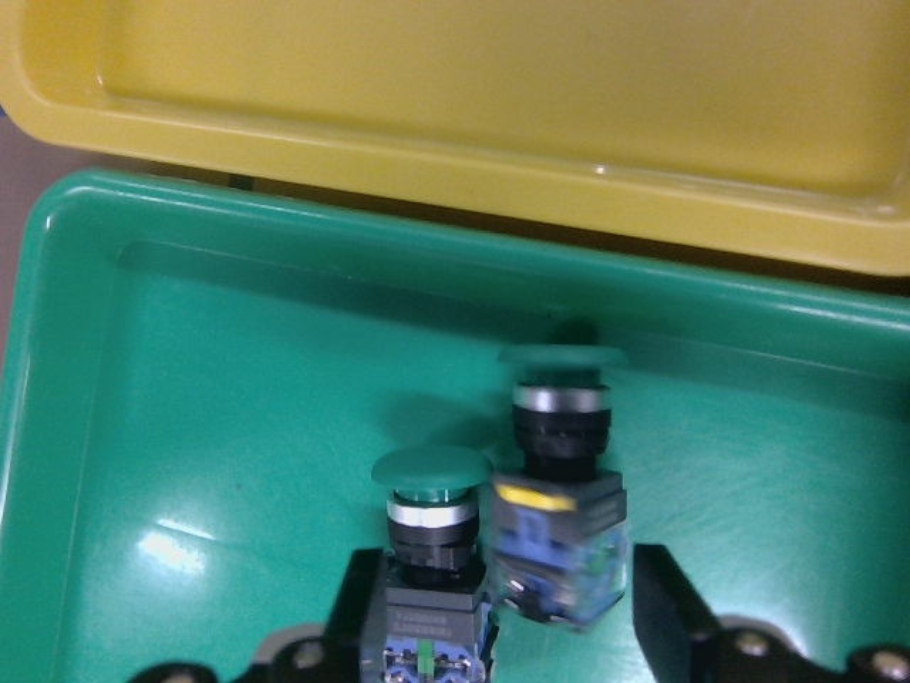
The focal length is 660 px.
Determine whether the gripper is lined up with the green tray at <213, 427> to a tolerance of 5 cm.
no
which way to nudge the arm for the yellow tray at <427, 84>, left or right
That's left.
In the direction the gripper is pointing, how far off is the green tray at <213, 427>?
3.6 in ahead.
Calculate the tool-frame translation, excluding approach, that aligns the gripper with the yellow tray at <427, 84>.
It's 0.9 in left and 5.4 in up in the gripper's frame.
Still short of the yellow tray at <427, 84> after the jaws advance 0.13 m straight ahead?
no
